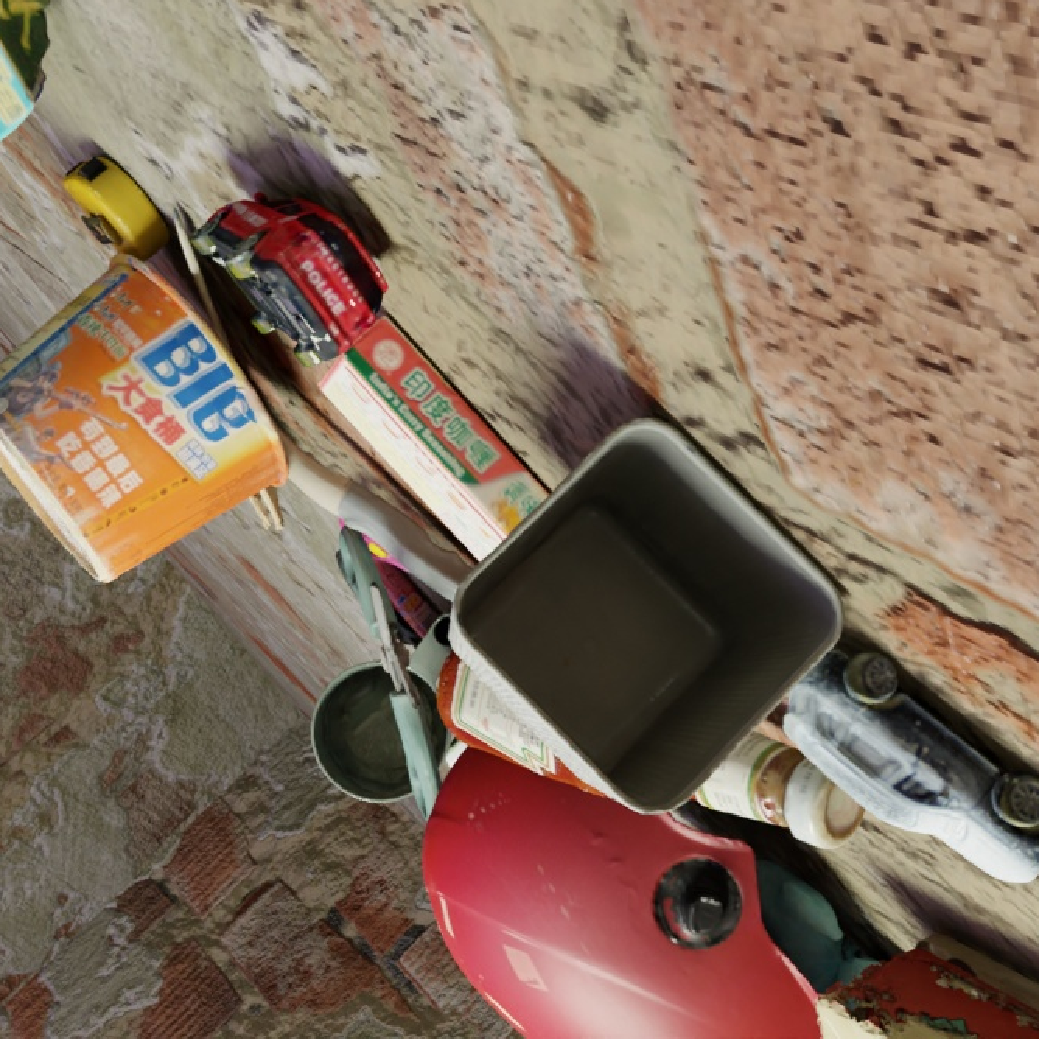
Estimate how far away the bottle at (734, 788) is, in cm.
59.4
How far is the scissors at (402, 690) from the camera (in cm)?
79.5
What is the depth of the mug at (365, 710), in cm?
89.6
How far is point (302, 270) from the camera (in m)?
0.510
